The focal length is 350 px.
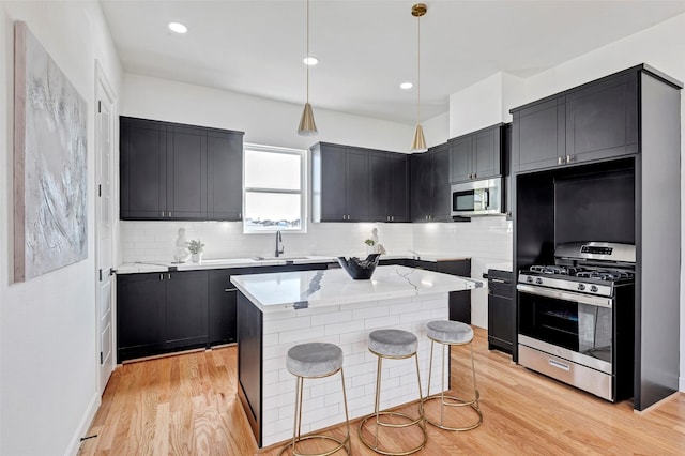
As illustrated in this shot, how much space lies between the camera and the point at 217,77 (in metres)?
4.21

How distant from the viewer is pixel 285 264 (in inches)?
173

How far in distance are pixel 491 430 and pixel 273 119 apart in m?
4.36

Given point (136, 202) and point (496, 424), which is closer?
point (496, 424)

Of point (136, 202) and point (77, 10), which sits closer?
point (77, 10)

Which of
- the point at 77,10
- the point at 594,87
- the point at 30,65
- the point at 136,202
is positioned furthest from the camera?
the point at 136,202

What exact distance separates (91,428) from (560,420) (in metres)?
3.25

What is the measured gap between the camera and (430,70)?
4.02 meters

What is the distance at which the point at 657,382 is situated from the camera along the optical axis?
270 centimetres

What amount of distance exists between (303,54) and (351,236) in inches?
110

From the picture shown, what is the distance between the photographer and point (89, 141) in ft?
7.98

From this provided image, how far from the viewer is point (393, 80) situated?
14.2 feet

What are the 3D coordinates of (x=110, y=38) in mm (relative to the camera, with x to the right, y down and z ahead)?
(-2198, -1802, 3307)

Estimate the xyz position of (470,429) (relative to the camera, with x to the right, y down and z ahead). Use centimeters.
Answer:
(86, 135, 234)

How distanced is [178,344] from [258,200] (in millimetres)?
2078

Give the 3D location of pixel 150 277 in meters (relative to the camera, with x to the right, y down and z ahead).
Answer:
(-1.99, 0.52, 3.61)

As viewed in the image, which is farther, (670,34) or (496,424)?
(670,34)

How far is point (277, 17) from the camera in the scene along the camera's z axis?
304cm

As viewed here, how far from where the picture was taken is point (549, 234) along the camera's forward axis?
3.63 metres

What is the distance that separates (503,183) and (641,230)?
1554 millimetres

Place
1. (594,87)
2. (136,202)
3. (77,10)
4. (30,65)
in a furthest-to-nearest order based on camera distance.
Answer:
(136,202) → (594,87) → (77,10) → (30,65)

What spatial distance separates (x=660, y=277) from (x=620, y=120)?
1266mm

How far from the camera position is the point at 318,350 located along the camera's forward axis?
6.75ft
